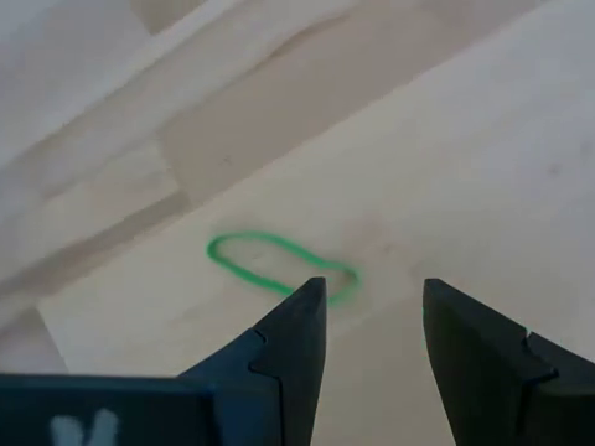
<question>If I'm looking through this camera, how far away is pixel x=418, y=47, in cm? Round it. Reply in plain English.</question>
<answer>The distance between the lens and pixel x=418, y=47 is 20 centimetres.</answer>
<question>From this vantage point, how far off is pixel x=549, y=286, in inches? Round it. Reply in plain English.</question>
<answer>The distance from the camera to pixel x=549, y=286 is 7 inches.</answer>
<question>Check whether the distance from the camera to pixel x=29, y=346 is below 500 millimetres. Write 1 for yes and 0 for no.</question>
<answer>1</answer>
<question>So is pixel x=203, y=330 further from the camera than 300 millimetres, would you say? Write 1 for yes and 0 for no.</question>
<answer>0</answer>
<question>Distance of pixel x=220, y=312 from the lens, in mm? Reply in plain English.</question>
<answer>Seen from the camera, pixel x=220, y=312 lies at a depth of 213 millimetres.</answer>
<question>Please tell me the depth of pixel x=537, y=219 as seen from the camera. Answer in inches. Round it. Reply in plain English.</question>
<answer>The estimated depth of pixel x=537, y=219 from the camera is 7 inches.</answer>
